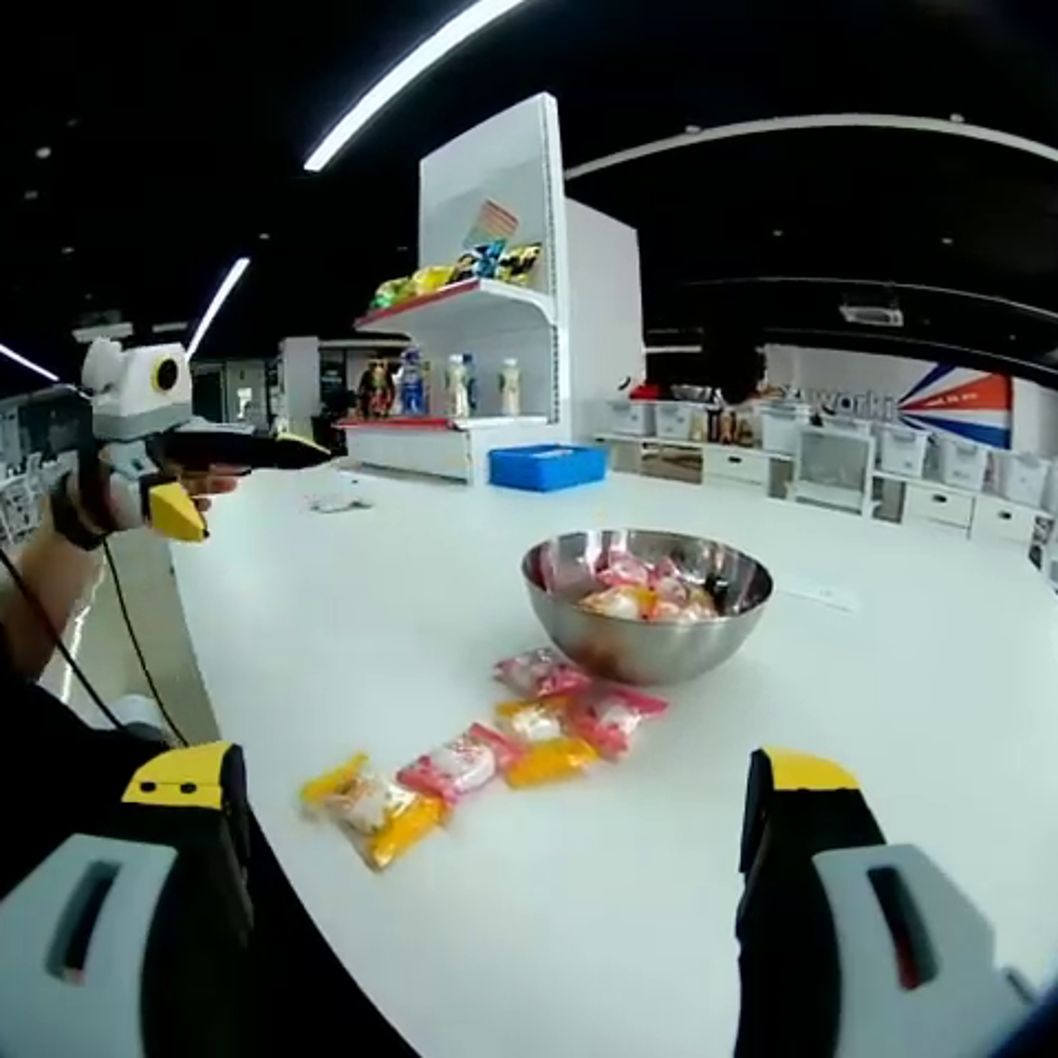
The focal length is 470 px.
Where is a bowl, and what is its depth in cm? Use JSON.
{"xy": [618, 649], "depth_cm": 27.8}
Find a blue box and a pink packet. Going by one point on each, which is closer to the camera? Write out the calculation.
Blue box: at (538, 468), depth ≈ 106.6 cm
Pink packet: at (479, 754), depth ≈ 24.7 cm
Comparison: 24.7 < 106.6
Closer: pink packet
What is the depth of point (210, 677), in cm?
34.4
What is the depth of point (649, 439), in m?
2.721
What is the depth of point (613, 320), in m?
3.192
